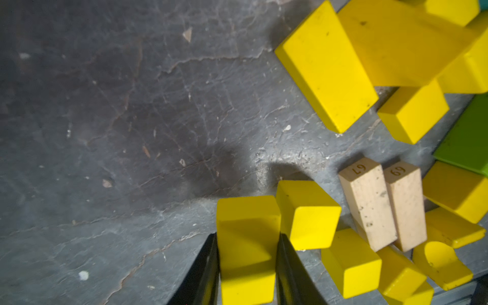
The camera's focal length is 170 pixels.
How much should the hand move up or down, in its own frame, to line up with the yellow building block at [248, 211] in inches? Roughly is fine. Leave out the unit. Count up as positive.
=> 1
